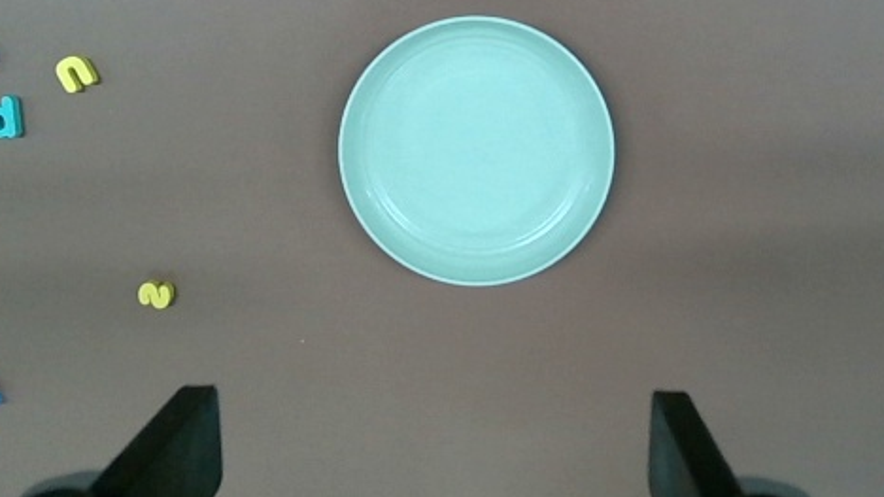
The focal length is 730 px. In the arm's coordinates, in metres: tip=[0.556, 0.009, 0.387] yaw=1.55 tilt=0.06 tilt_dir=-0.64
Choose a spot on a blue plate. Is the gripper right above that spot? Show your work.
Blue plate: at (475, 137)
Going straight down, the gripper lands at: (487, 136)
Error right in the image ≈ -0.010 m
Error up in the image ≈ 0.001 m
Image right, in the arm's axes = (cos(yaw), sin(yaw)) = (cos(1.55), sin(1.55)) = (0.021, 1.000)
Image up, in the arm's axes = (-sin(yaw), cos(yaw)) = (-1.000, 0.021)
Move = error right · image right + error up · image up = -0.010 · (0.021, 1.000) + 0.001 · (-1.000, 0.021) = (-0.001, -0.010) m
Goal = tip + move = (0.556, 0.009) + (-0.001, -0.010) = (0.555, -0.001) m
Length of the move = √((-0.001)² + (-0.010)²) = 0.010 m
Lined up (within 0.02 m)? 0.010 < 0.02, so yes
